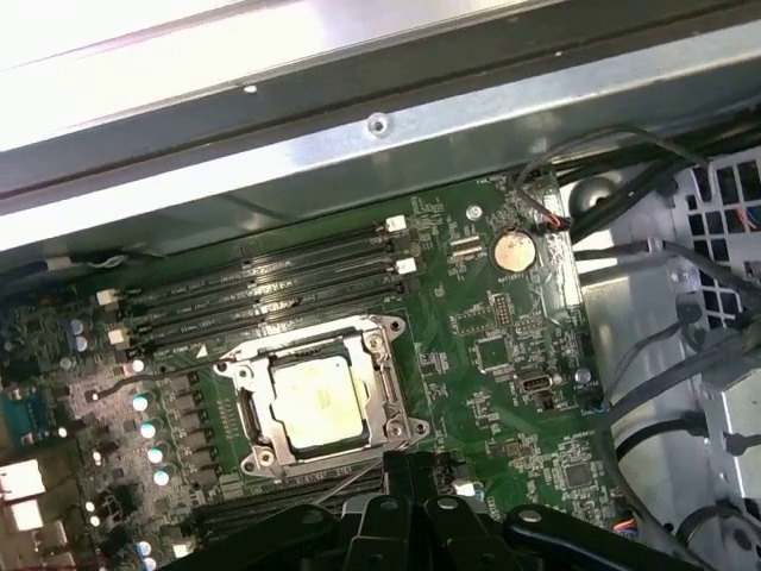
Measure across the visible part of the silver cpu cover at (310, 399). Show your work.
Physical span ≈ 8.3 cm
Endpoints: (240, 416), (397, 379)
Span in the image = √((397 - 240)² + (416 - 379)²) = 161 px
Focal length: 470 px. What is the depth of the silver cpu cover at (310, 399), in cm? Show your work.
Depth = focal length · physical span / span in the image = 470 · 8.3 / 161 = 24.2 cm
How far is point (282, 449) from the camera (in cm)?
24.3
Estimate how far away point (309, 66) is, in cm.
9.0
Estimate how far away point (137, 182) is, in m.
0.094
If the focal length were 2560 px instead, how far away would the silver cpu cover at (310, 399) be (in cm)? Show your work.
Depth = focal length · physical span / span in the image = 2560 · 8.3 / 161 = 132.0 cm
